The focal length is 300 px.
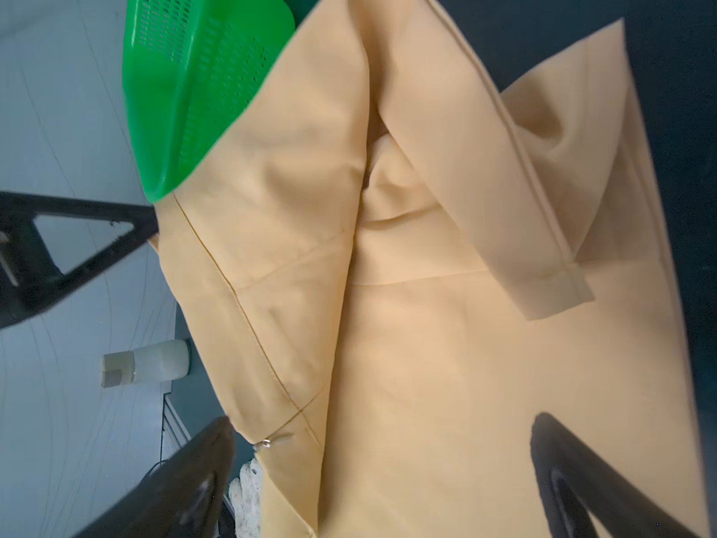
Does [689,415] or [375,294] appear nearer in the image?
[689,415]

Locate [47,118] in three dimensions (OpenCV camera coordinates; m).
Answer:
(-0.497, -0.227, 0.516)

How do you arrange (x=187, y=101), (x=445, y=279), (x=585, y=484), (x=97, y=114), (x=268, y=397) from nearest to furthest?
(x=585, y=484) < (x=445, y=279) < (x=268, y=397) < (x=187, y=101) < (x=97, y=114)

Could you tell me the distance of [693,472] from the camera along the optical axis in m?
0.11

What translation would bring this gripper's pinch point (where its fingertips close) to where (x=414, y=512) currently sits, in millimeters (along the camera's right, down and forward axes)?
(30, 96, 97)

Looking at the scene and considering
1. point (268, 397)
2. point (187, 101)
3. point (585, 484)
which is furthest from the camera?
point (187, 101)

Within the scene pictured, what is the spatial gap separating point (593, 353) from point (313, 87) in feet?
0.62

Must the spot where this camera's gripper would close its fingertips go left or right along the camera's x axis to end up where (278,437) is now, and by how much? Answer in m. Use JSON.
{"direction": "left", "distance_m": 0.056}

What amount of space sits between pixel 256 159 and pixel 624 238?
0.19m

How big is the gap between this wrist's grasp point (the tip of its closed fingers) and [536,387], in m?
0.10

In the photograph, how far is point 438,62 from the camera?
0.456ft

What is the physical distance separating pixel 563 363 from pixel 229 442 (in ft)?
0.47

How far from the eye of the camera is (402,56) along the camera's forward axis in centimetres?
15.2

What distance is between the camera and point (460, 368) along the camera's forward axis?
0.17 meters

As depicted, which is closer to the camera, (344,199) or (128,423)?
(344,199)

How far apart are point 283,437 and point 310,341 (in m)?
0.06

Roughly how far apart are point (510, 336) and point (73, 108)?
28.58 inches

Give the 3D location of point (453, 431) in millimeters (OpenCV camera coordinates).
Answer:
(55, 88, 174)

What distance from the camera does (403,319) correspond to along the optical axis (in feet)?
0.64

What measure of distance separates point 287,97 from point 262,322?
0.12 m

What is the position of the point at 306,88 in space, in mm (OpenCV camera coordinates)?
(-29, -95, 169)

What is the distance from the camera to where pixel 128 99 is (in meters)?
0.45

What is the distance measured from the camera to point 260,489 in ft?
1.13

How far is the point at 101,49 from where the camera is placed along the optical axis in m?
0.54

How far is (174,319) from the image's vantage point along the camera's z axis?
0.66 meters

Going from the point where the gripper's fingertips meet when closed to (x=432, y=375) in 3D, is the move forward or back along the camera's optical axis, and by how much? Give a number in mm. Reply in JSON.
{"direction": "forward", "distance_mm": 86}

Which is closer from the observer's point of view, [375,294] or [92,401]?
[375,294]
